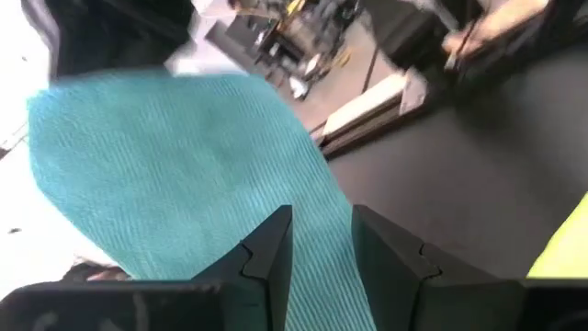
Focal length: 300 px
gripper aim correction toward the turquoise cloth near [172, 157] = Left 6.1 cm, then up 1.8 cm
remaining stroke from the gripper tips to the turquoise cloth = 1.9 cm
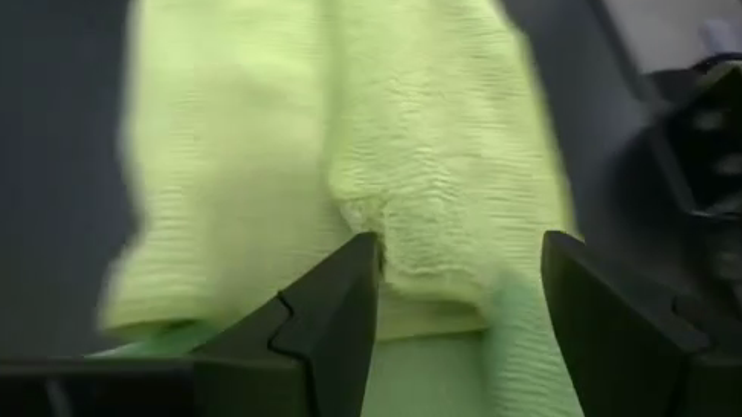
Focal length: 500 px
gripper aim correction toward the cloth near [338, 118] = Left 3.4 cm, then up 2.0 cm
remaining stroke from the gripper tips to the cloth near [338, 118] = 4.7 cm
